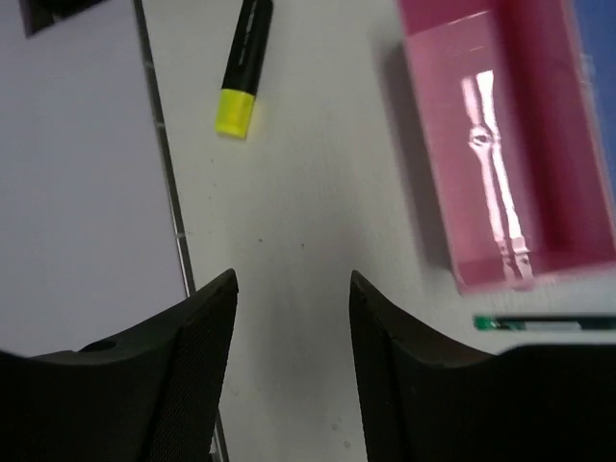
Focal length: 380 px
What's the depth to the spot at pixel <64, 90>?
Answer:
I'd say 34.2 cm.
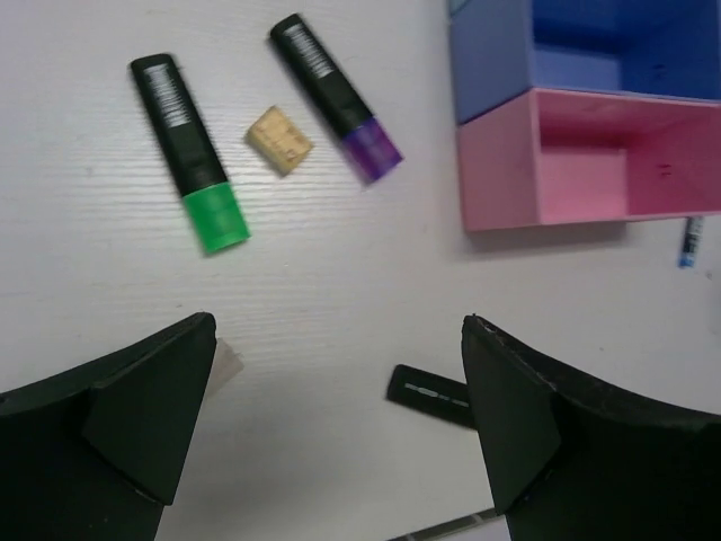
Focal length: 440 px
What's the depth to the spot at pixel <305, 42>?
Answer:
I'd say 25.0 cm.
